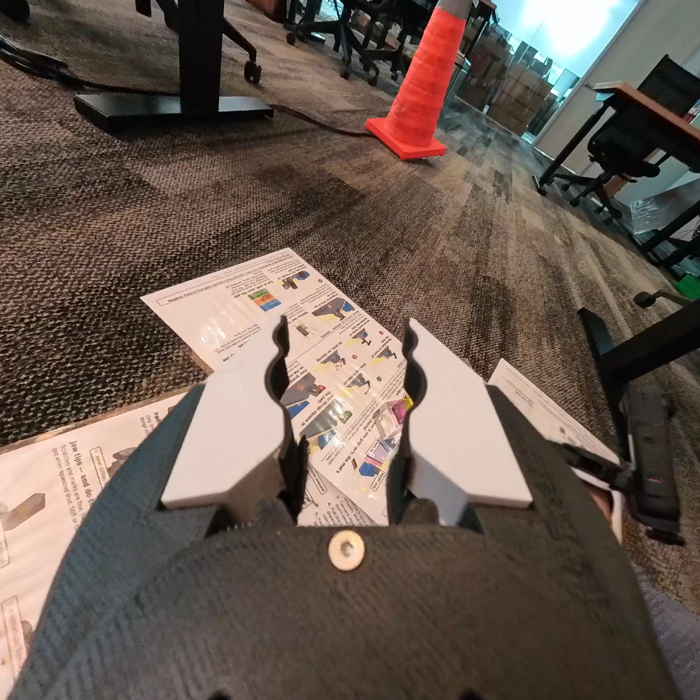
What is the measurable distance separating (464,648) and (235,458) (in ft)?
0.177

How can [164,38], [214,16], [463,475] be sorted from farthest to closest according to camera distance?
[164,38] → [214,16] → [463,475]

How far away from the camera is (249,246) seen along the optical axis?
21.01 inches

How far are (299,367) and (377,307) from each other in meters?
0.228

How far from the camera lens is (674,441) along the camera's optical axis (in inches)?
27.81

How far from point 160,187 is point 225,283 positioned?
256 millimetres

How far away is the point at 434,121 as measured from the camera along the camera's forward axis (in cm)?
127.3

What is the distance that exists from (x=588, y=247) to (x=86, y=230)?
221.1 centimetres

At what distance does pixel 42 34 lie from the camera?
0.710m

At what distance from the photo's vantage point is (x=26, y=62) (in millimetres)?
582

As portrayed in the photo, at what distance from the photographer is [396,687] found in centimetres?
3.7

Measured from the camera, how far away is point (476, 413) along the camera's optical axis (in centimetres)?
8.2

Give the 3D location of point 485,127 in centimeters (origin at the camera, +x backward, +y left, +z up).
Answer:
(-380.8, -176.1, 288.6)

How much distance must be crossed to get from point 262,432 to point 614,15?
6.932 m

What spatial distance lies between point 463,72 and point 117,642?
3.152 meters

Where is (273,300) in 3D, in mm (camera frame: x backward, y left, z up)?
(-475, 124, 81)

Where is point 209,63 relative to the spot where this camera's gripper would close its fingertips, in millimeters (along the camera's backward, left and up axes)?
(-529, 326, 650)

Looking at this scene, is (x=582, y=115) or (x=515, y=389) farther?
(x=582, y=115)

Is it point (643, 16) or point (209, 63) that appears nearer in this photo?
point (209, 63)

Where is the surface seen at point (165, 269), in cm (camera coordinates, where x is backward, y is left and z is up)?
(-43.0, 27.0, 11.8)

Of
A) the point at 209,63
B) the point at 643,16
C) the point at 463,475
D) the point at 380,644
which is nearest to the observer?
the point at 380,644

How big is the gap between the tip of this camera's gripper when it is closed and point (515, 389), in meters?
0.549

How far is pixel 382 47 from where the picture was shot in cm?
350.3

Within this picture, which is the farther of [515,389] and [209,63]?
[209,63]

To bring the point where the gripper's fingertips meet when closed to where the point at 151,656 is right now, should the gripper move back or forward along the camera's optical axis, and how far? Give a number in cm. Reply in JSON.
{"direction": "back", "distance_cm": 11.3}

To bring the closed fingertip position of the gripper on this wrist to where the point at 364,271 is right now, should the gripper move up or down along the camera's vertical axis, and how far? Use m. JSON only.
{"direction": "up", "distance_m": 0.155}

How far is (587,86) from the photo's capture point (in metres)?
4.350
